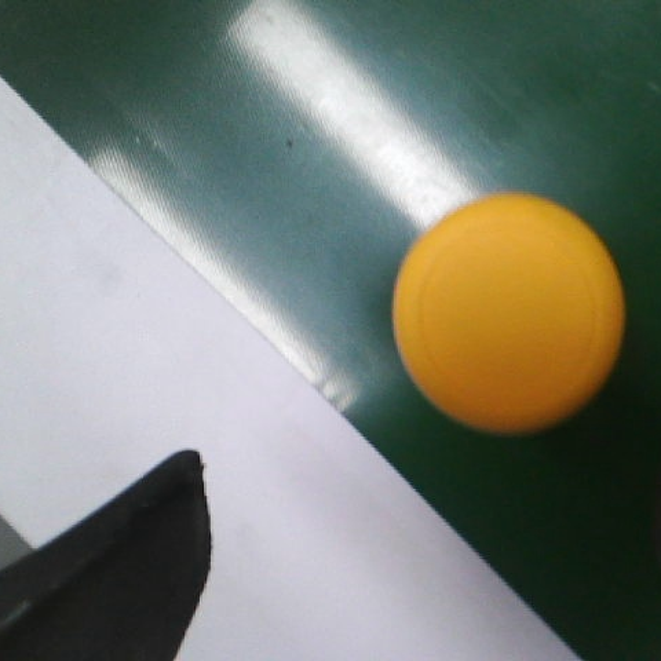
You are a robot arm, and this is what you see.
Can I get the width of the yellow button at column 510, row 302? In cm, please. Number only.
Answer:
3.2
